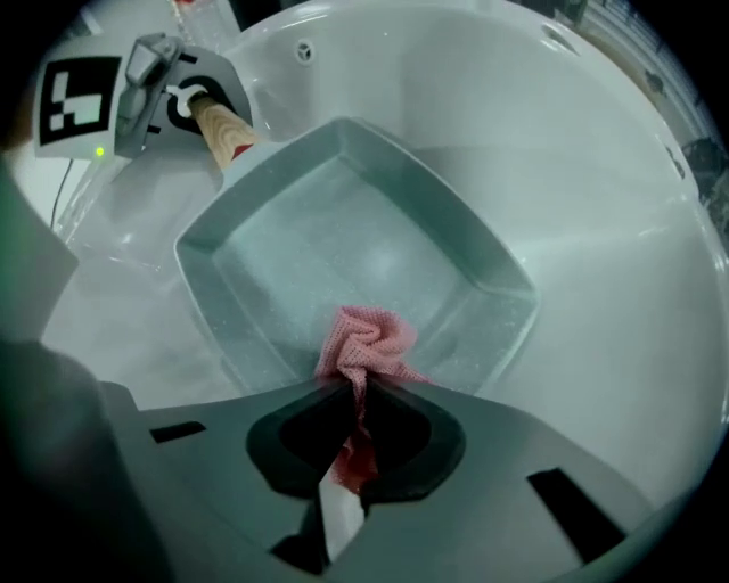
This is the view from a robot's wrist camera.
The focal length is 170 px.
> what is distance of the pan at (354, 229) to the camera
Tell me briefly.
The camera is separated from the pan at (354, 229) by 12.4 centimetres.
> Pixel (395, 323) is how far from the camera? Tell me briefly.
Pixel (395, 323) sits 10.9 centimetres from the camera.
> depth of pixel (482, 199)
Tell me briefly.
From where the picture was taken, pixel (482, 199) is about 10.7 centimetres away.
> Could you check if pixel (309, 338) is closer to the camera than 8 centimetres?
no
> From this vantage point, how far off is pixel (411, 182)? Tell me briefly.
Looking through the camera, pixel (411, 182) is about 11.2 centimetres away.
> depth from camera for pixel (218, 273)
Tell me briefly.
Looking through the camera, pixel (218, 273) is about 10.9 centimetres away.
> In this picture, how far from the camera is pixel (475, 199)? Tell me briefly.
The estimated depth of pixel (475, 199) from the camera is 10.8 centimetres.
